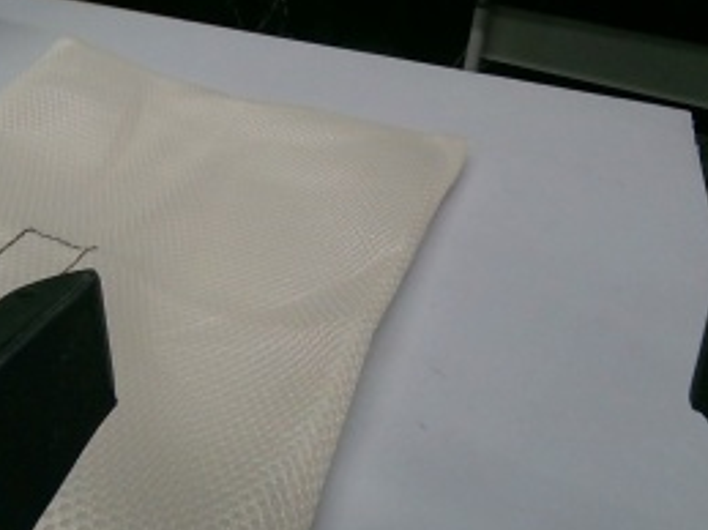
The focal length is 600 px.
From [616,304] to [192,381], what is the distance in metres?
0.186

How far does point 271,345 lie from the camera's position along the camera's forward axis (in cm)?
23.4

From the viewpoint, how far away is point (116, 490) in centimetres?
17.8

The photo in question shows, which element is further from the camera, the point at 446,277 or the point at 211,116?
the point at 211,116

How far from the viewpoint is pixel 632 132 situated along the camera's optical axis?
407 mm

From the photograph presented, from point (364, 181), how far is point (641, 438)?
0.608ft

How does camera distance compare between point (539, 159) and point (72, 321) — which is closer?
point (72, 321)

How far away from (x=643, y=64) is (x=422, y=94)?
1302mm

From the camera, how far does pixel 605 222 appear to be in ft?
1.048

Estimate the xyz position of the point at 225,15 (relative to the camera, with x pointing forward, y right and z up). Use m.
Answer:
(1.758, -0.382, 0.743)

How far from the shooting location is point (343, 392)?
219 millimetres

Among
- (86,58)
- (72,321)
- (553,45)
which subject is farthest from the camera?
(553,45)

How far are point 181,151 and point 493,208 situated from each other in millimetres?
181

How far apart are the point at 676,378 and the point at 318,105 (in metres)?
0.281

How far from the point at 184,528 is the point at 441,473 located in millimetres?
84

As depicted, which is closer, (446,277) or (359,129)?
(446,277)

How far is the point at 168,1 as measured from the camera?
5.486ft

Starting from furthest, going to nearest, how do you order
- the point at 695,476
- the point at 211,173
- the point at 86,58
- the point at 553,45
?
1. the point at 553,45
2. the point at 86,58
3. the point at 211,173
4. the point at 695,476

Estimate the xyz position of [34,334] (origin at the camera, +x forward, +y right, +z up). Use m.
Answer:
(0.072, -0.039, -0.009)

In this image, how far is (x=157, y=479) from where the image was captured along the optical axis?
18.2cm

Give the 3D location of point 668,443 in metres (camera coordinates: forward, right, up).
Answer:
(0.212, 0.112, -0.064)

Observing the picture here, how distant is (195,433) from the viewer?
0.651 ft

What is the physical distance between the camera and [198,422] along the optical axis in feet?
0.663
